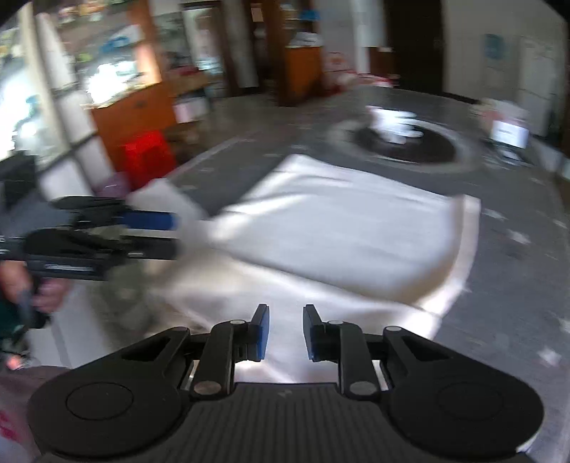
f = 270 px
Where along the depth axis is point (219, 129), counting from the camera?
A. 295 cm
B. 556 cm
A
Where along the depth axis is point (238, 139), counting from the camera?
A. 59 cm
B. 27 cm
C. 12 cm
A
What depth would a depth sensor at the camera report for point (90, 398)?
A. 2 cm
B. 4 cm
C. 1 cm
B
